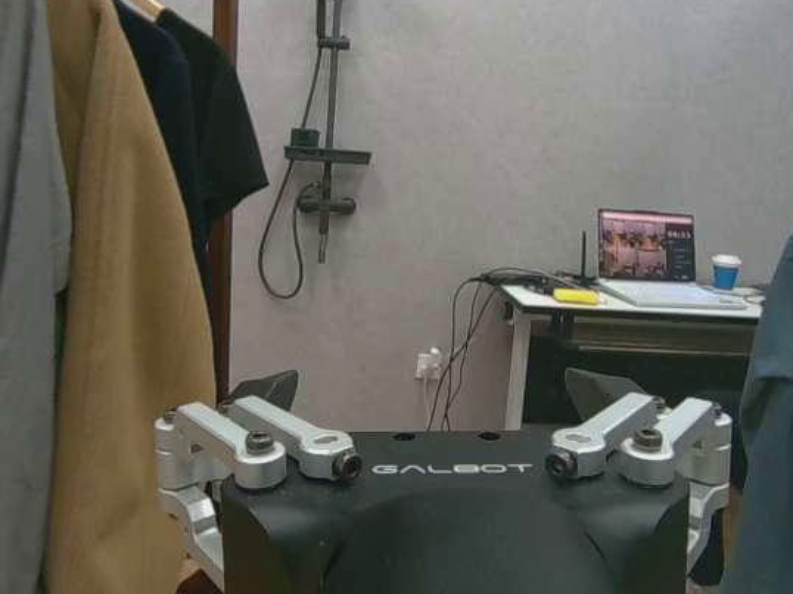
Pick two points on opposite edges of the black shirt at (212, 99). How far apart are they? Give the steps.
Physical span ~ 23.3 cm
Opposite edges: (194, 26), (237, 202)
Apparent span = sqrt((237 - 194)**2 + (202 - 26)**2) = 181 px
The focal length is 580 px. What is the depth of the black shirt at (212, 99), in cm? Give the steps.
Distance = focal length * physical span / apparent span = 580 * 23.3 / 181 = 74.7 cm
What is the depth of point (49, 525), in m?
0.484
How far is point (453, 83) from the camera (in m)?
1.951
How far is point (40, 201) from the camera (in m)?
0.453
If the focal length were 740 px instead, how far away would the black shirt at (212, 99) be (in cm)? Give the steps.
Distance = focal length * physical span / apparent span = 740 * 23.3 / 181 = 95.3 cm
